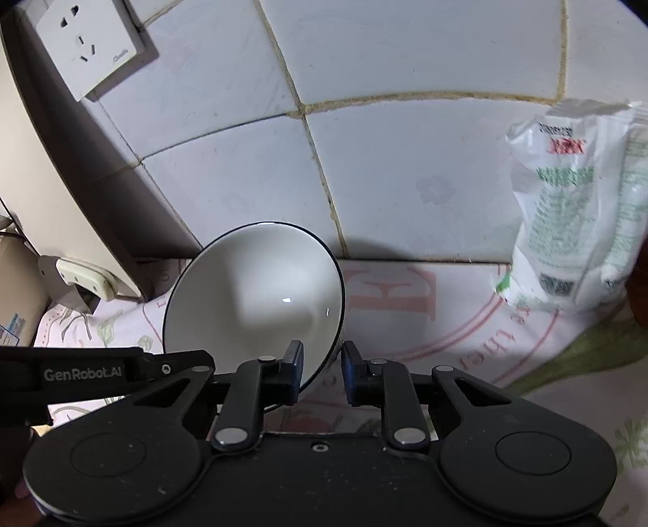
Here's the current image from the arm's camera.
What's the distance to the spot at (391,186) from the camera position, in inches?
It's about 7 inches away.
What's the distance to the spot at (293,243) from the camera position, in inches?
It's about 7 inches away.
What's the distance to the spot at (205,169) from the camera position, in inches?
It's about 8 inches away.
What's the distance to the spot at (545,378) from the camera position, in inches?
It's about 6 inches away.
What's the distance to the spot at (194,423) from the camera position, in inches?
It's about 3 inches away.
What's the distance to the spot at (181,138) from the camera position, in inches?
It's about 7 inches away.
